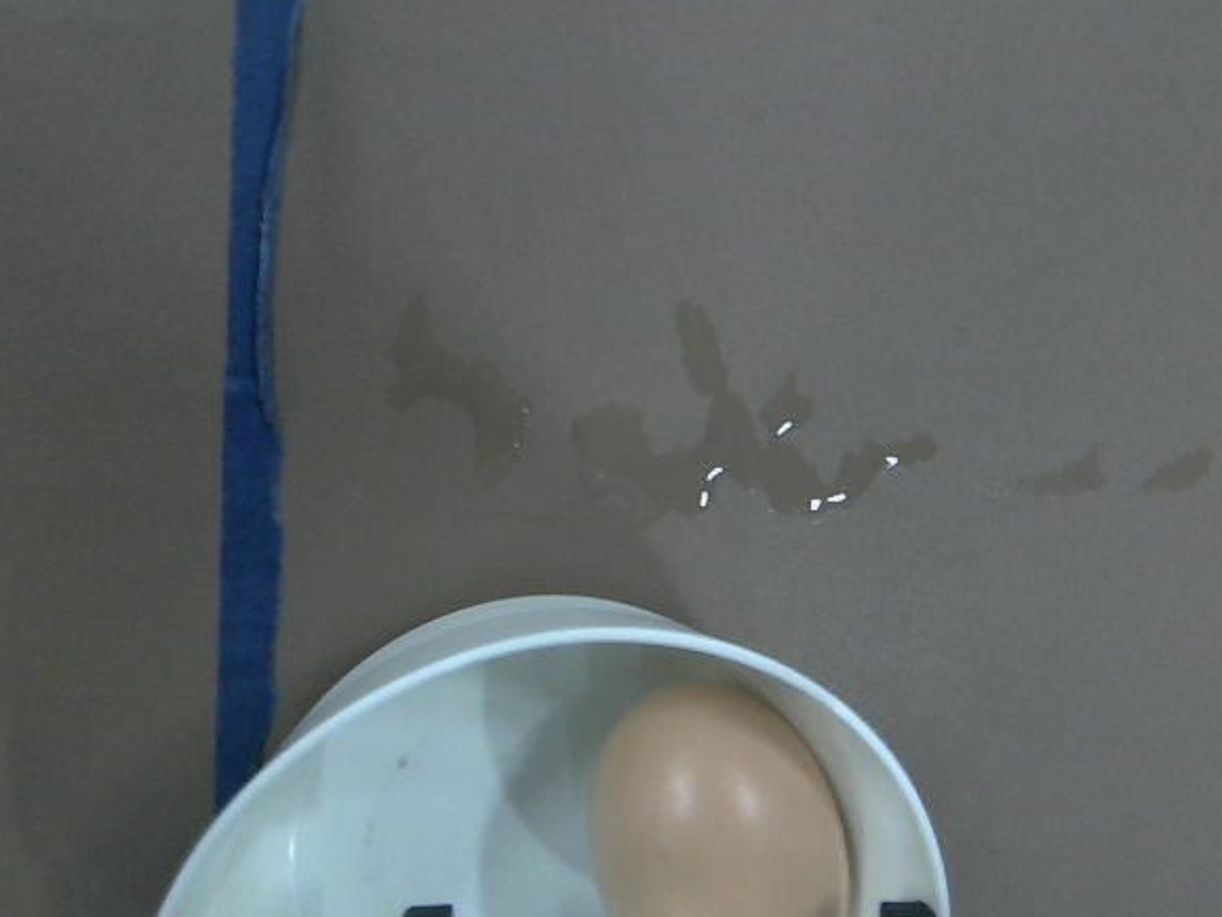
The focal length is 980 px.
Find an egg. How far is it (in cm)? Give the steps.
Position in the image: (711, 842)
Endpoints: (590, 800), (835, 800)
Size in the image = 835 - 590 = 245 px
Actual size ≈ 4.2 cm
Distance = focal length · actual size / size in the image = 980 · 4.2 / 245 = 16.8 cm
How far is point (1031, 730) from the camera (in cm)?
20.4
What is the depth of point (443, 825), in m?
0.185
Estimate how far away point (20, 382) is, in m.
0.159
